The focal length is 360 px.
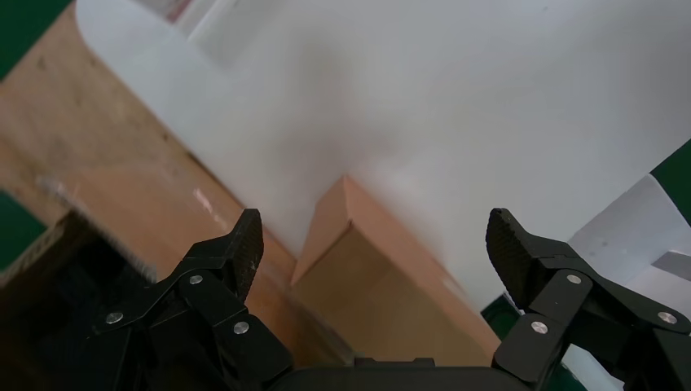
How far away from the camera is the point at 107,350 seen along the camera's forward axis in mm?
81

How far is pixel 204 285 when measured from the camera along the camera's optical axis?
0.10 m

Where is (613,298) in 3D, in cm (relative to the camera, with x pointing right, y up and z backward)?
(7.5, -2.8, -9.9)

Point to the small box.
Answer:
[384, 285]

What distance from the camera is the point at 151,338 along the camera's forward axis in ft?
0.31

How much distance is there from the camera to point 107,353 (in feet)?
0.26

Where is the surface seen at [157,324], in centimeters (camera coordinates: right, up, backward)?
(-5.1, -3.4, -9.5)

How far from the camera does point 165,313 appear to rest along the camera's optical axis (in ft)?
0.33

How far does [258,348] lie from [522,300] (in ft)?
0.31

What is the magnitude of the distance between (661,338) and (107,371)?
0.13 metres

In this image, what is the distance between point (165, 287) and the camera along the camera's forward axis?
0.343 ft

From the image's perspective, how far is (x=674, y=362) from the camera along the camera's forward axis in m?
0.08

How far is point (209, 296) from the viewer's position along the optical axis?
0.322 ft
